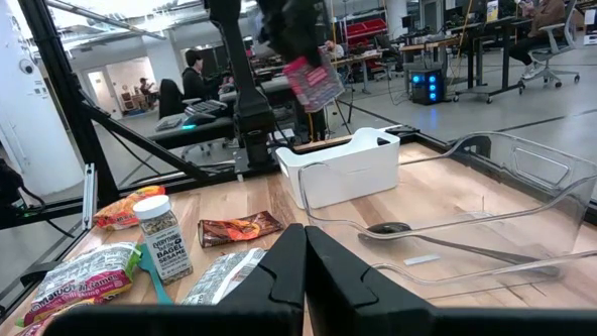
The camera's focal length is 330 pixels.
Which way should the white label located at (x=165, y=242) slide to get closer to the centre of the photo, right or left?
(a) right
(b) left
a
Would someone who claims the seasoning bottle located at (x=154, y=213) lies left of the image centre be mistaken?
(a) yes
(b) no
b
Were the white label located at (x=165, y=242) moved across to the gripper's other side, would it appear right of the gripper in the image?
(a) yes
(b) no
a
